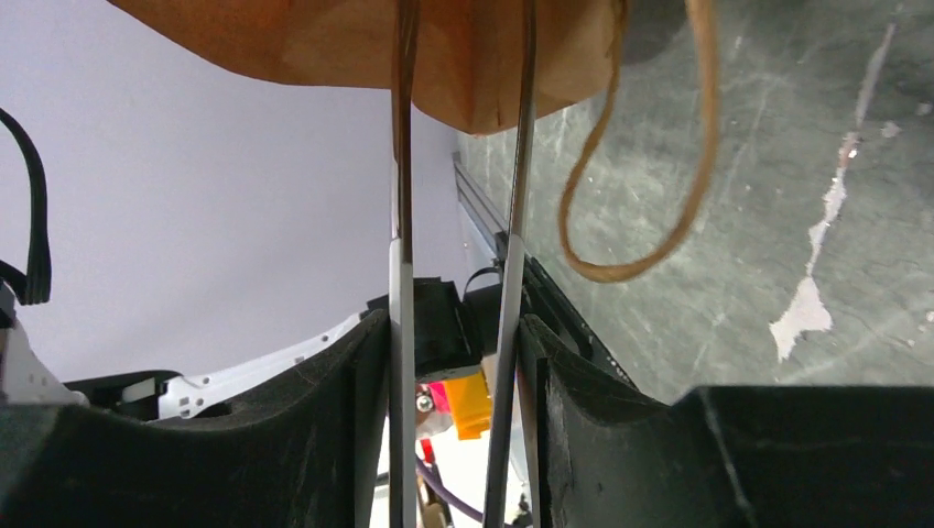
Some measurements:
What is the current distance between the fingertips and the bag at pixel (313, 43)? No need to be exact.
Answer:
~14 cm
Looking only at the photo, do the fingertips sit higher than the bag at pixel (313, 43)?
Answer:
no
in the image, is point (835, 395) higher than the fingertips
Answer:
no
